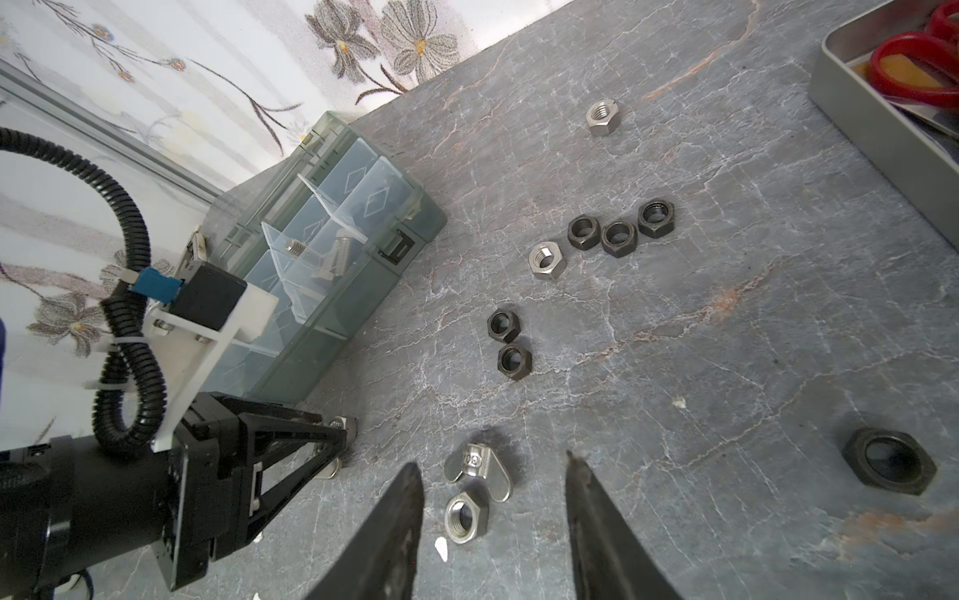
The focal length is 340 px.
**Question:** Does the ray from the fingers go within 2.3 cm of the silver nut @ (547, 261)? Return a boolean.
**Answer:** false

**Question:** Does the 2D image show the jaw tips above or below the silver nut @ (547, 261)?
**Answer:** below

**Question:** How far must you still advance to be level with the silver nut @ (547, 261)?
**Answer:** 17.2 cm

